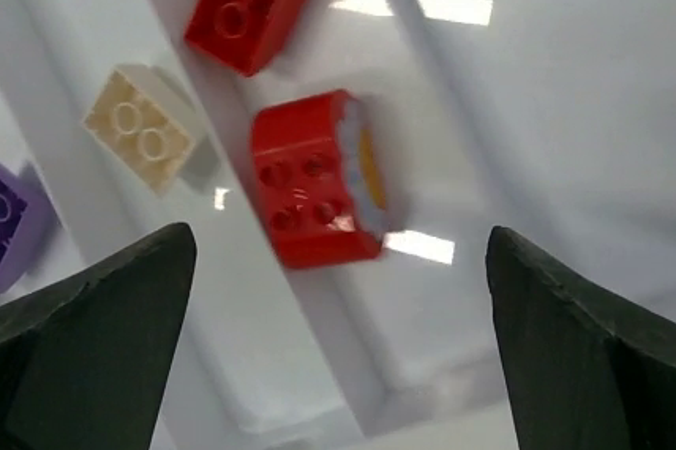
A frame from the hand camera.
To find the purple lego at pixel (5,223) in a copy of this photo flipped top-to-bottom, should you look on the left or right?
left

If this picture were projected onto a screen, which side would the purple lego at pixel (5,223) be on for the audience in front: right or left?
left

